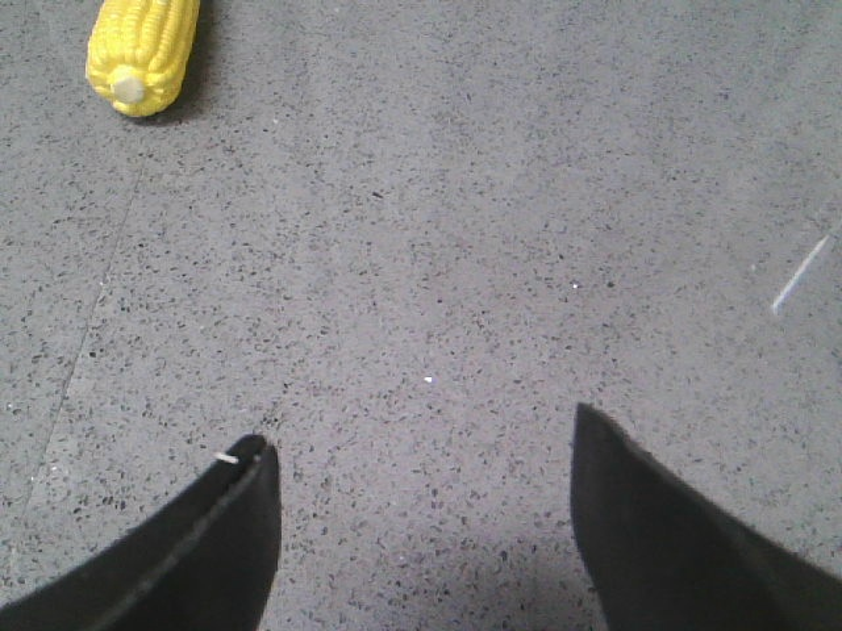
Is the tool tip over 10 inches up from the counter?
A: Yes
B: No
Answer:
B
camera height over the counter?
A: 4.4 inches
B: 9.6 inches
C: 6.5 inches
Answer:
B
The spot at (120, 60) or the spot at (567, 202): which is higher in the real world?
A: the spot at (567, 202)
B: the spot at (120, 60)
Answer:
B
